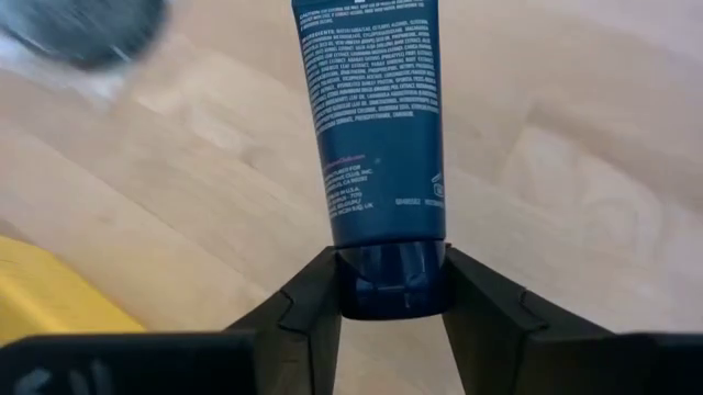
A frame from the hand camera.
[request] At what distance from the camera does the dark blue tube @ 374,110 appear? Measure in inches.
[reply] Somewhere near 3.4 inches.
[request] depth from camera for the spot at pixel 489,86
Measure in inches.
[reply] 7.0 inches or so.
[request] What is the distance between the spot at pixel 489,86 and the dark blue tube @ 374,110, measured point to point? Measure in inches.
[reply] Close to 4.5 inches.
[request] For this photo, is the spot at pixel 491,239 or the spot at pixel 381,96 closer to the camera?
[reply] The spot at pixel 381,96 is closer to the camera.
[request] What's the distance from my viewpoint to the spot at pixel 315,206? Measure in inches.
[reply] The camera is 7.0 inches from the spot at pixel 315,206.
[request] Order the spot at pixel 187,111 and the spot at pixel 411,159 by distance to the camera: which is closest?
[reply] Closer: the spot at pixel 411,159
